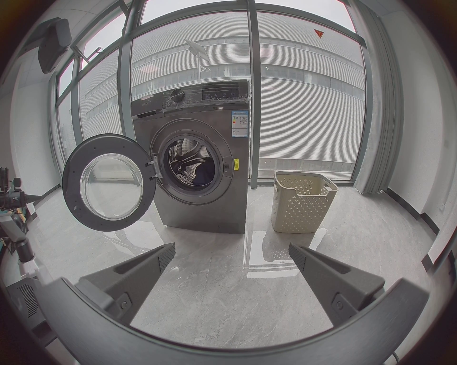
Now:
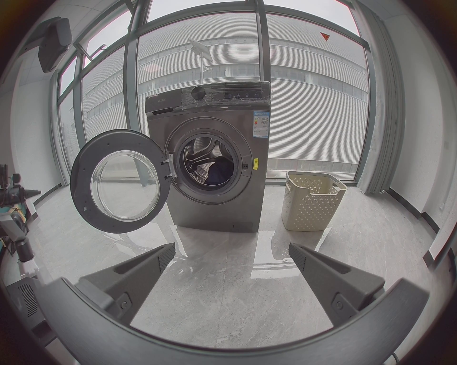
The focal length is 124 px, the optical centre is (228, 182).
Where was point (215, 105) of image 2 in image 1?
[194, 107]
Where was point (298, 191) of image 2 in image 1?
[284, 192]
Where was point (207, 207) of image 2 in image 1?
[192, 207]
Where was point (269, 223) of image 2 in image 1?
[257, 224]
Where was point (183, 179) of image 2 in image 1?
[168, 179]
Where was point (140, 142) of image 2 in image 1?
[124, 145]
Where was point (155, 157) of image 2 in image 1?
[139, 159]
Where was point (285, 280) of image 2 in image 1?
[269, 283]
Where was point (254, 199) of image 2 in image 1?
[237, 200]
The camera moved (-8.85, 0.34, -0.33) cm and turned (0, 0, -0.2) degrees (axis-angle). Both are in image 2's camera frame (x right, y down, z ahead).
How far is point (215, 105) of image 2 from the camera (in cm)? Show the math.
Match in image 1: (194, 107)
Lens distortion: too large to triangulate
Depth by eye ≈ 45.7 cm
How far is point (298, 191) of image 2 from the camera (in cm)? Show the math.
Match in image 1: (284, 192)
Lens distortion: too large to triangulate
Depth by eye ≈ 63.3 cm
